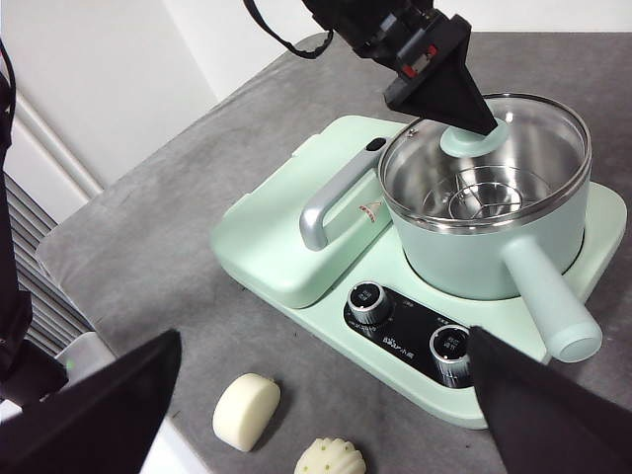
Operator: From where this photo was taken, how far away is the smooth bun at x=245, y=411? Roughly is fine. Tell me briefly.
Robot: About 15in.
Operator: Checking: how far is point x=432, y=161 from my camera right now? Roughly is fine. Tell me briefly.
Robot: Roughly 15in from the viewpoint.
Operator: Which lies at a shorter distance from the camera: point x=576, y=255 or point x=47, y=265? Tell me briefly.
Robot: Closer: point x=576, y=255
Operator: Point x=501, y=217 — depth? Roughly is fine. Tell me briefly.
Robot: Somewhere near 12in.
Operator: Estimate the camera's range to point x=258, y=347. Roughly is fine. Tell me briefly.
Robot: I'd say 19in.
